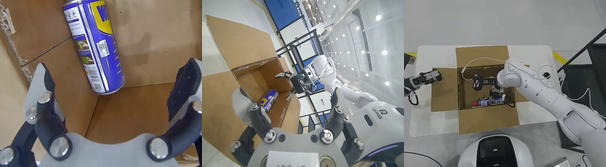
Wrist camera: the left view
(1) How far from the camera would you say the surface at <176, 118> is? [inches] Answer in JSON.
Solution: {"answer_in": 3.1}
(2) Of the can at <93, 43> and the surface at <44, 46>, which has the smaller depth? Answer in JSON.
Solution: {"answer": "surface at <44, 46>"}
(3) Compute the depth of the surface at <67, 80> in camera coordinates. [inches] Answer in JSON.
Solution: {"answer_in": 7.7}
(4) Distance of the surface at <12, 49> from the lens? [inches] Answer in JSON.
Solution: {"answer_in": 4.8}
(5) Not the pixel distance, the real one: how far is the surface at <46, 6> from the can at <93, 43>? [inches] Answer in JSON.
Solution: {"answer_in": 3.1}
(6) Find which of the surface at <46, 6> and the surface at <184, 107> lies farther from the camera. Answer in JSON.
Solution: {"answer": "surface at <46, 6>"}
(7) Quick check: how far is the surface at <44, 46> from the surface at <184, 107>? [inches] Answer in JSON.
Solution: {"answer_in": 6.0}
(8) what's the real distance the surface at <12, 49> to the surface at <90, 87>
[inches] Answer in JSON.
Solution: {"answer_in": 6.0}
